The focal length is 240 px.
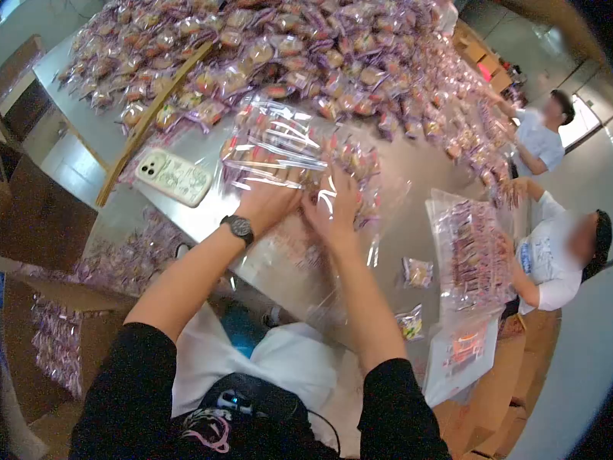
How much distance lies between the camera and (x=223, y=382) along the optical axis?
0.406 metres

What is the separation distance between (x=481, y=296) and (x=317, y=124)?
2.202ft

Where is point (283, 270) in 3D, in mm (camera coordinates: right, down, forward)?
(-43, 77, 444)

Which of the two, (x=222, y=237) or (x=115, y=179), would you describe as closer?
(x=222, y=237)

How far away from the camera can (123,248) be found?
2.750ft

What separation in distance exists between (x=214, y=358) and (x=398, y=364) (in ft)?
1.231

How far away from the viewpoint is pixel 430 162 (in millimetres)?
674

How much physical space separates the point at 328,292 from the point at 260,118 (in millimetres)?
373

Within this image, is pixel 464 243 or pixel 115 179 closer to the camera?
pixel 115 179

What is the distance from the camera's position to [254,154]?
0.405m

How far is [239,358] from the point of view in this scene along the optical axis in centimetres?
45.9

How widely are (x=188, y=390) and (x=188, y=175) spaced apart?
448 millimetres

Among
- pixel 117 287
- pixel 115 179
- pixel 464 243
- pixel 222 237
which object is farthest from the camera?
pixel 117 287

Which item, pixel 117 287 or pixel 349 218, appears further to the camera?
pixel 117 287

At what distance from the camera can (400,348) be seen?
0.974 ft

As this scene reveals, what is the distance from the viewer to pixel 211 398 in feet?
1.219

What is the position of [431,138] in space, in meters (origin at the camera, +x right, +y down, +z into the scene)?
(0.434, -0.309, 0.685)

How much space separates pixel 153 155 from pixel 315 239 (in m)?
0.390

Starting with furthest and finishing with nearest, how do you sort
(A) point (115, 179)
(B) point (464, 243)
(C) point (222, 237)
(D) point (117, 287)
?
1. (D) point (117, 287)
2. (B) point (464, 243)
3. (A) point (115, 179)
4. (C) point (222, 237)

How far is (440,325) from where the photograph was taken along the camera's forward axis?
528mm

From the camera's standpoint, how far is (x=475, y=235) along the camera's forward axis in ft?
1.890

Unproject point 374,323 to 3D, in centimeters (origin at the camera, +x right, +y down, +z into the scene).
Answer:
(10.2, 13.9, 32.2)

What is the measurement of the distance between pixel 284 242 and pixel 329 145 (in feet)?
0.744
